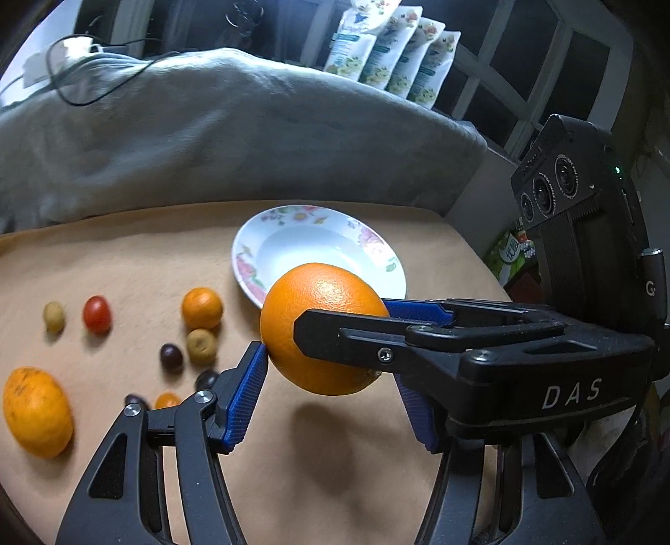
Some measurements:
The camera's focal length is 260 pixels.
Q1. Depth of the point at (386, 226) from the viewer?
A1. 0.375 m

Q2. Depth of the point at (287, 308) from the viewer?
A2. 0.111 m

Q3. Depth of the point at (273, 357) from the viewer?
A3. 0.113 m

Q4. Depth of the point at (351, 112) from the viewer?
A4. 0.263 m

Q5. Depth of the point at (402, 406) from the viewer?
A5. 0.197 m

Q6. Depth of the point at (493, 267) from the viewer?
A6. 0.705 m

